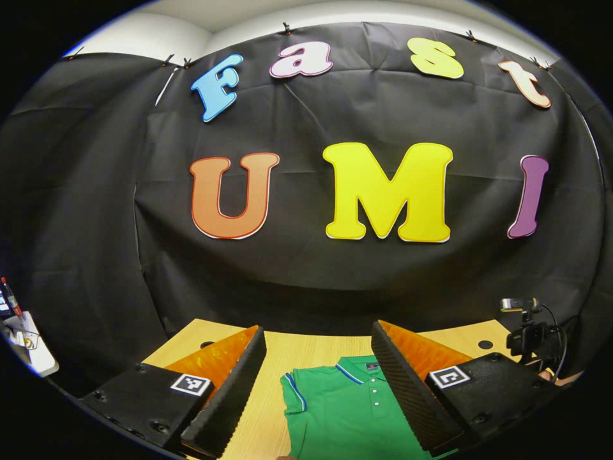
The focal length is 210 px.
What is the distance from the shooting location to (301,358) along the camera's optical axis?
41.1 cm

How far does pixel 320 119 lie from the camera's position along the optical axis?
0.454m

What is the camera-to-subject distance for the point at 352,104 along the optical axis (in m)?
0.422

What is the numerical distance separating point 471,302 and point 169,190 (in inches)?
40.02

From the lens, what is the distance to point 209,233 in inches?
21.44

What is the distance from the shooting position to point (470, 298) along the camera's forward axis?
1.401 ft

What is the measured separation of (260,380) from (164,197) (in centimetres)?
64.7

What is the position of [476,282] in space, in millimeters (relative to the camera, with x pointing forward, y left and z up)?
(415, -483, -169)

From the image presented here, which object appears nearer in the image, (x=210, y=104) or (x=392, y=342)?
(x=392, y=342)

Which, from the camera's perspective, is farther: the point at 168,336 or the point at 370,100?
the point at 168,336

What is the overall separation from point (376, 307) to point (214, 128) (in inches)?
29.36

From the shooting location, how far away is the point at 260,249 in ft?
1.731

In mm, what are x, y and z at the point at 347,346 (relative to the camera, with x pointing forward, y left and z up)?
(451, -103, -349)

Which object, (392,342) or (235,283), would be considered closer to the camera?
(392,342)

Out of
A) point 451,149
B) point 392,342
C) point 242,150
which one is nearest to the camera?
point 392,342

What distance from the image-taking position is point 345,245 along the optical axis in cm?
48.4

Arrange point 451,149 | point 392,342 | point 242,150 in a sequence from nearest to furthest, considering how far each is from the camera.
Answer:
point 392,342 → point 451,149 → point 242,150

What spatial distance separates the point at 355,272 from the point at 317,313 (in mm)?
179

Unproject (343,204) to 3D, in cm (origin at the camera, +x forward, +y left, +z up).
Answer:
(47.0, -8.7, 6.7)

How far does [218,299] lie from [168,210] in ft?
1.190

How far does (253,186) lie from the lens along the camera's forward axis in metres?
0.514

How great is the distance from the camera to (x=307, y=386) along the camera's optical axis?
0.310 metres

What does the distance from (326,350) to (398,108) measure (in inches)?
28.55
